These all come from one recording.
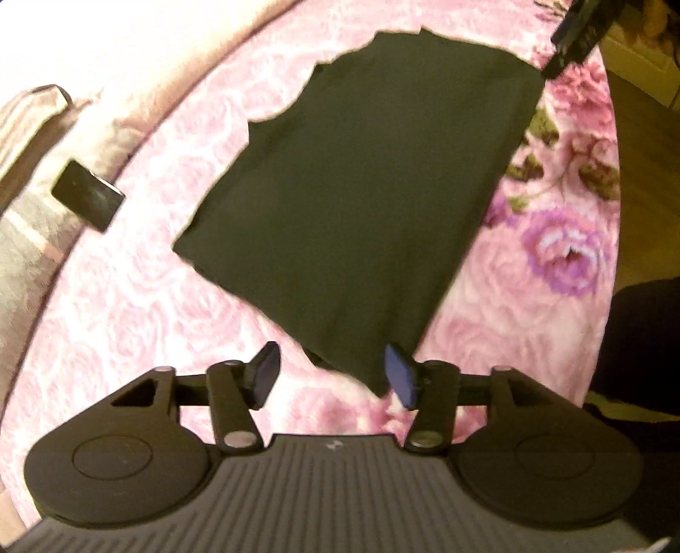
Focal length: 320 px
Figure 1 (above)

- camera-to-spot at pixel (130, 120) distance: 42.6 centimeters.
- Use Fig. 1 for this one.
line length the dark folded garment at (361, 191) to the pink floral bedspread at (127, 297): 32.1 centimeters.
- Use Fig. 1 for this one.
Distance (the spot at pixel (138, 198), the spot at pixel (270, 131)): 23.4 centimeters.
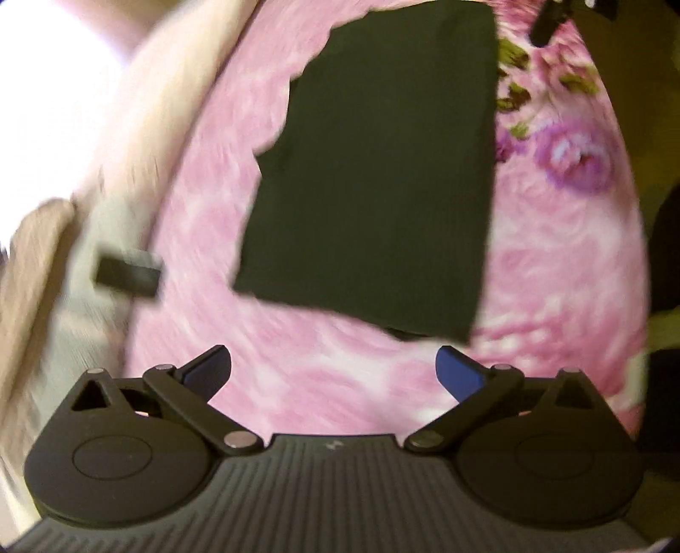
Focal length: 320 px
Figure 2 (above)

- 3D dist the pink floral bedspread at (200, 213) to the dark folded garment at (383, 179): 29.0 centimeters.
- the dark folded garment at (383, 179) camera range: 31.6 centimeters.
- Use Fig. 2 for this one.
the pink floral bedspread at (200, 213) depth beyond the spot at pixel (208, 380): 33.7 centimeters.
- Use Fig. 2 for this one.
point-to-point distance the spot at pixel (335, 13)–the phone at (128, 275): 61.6 centimeters.
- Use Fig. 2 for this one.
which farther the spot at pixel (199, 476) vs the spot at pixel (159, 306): The spot at pixel (159, 306).
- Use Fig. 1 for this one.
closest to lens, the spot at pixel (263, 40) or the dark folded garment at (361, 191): The dark folded garment at (361, 191).
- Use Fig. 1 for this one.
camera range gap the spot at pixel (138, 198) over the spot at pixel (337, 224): 10.1 centimeters.
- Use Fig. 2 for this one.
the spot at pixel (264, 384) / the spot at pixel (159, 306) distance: 24.4 centimeters.
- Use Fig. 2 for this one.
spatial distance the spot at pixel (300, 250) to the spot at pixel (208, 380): 23.5 centimeters.
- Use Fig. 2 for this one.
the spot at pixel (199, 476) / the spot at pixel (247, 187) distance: 41.2 centimeters.
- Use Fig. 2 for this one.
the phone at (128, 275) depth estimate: 46.2 centimeters.
